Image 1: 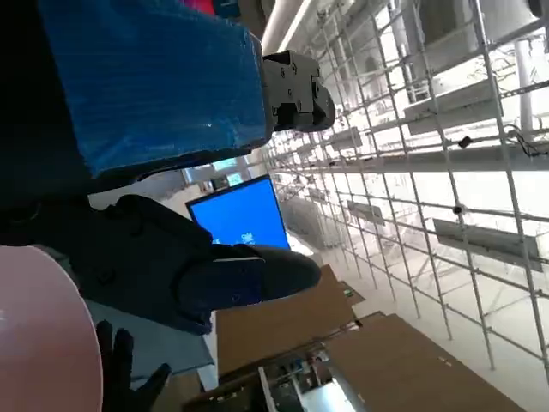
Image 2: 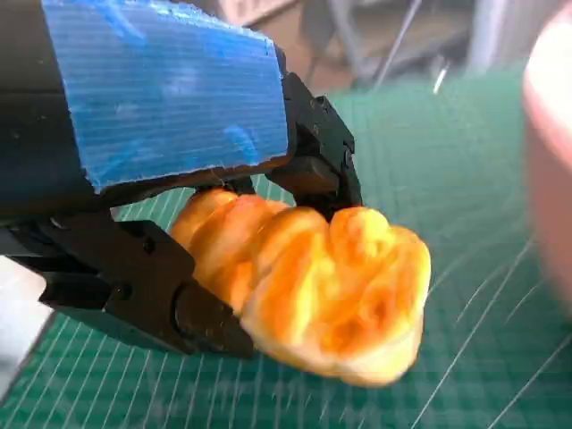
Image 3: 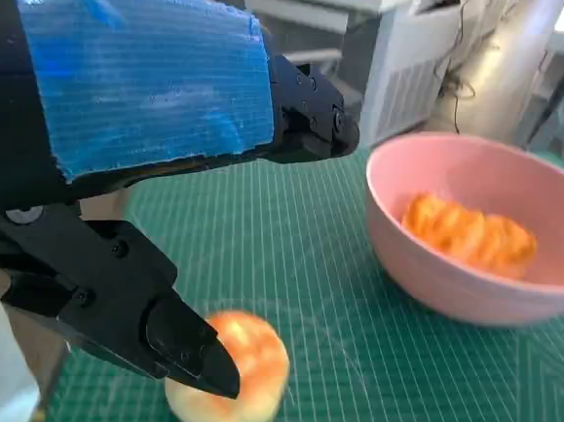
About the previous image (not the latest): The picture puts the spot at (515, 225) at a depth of 0.18 m.
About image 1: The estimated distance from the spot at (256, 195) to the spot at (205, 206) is 0.21 m.
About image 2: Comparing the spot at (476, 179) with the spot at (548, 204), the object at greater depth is the spot at (476, 179).
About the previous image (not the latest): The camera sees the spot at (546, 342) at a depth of 0.13 m.
